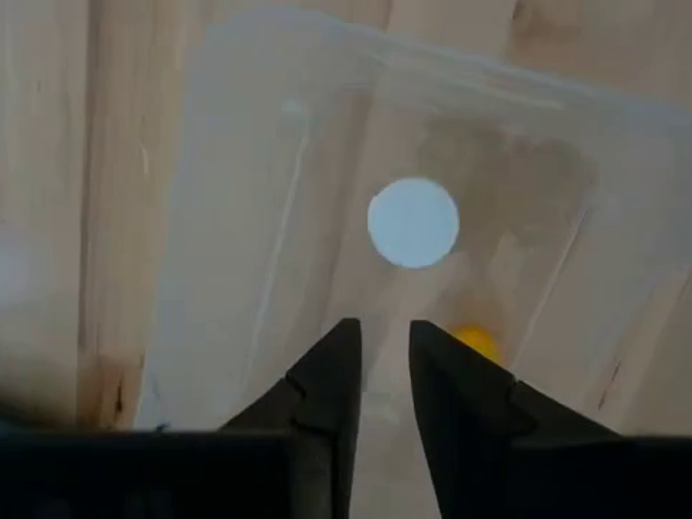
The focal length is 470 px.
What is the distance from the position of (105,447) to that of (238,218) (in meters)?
0.197

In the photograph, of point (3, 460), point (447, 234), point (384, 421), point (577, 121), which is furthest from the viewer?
point (384, 421)

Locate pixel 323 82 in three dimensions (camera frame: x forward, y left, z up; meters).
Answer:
(0.201, 0.010, 0.076)

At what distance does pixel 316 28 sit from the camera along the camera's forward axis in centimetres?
19.7

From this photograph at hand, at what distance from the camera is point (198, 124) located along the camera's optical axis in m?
0.219

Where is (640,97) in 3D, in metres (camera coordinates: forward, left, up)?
(0.177, -0.113, 0.062)

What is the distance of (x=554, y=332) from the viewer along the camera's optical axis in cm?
20.6

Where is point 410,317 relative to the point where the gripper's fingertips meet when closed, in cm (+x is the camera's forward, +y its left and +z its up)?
(11.0, -2.0, -0.7)

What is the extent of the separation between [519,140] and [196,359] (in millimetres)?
193

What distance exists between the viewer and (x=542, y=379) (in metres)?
0.213

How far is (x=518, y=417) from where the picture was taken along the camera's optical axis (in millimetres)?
62

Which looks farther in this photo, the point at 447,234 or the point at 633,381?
the point at 633,381

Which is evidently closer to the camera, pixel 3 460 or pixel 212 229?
pixel 3 460

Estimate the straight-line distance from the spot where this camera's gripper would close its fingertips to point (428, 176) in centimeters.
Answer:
11.1

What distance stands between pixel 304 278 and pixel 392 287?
43 mm

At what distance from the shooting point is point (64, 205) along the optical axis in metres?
0.246

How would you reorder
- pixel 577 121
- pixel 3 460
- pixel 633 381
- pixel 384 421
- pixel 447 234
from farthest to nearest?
pixel 384 421 > pixel 633 381 > pixel 577 121 > pixel 447 234 > pixel 3 460

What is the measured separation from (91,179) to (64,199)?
0.021 meters

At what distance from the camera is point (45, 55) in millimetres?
227

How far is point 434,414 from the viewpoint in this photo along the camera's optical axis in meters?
0.084

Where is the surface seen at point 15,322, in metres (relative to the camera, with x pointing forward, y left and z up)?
(0.273, 0.195, -0.037)

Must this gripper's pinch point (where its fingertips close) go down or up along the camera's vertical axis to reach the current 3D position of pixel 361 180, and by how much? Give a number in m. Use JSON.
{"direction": "up", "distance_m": 0.055}

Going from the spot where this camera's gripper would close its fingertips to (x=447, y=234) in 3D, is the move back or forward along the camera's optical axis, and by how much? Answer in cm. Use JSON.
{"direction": "forward", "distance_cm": 3.1}

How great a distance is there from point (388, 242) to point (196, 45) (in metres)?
0.138

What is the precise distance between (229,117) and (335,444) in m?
0.185

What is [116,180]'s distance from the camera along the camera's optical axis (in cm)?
23.6
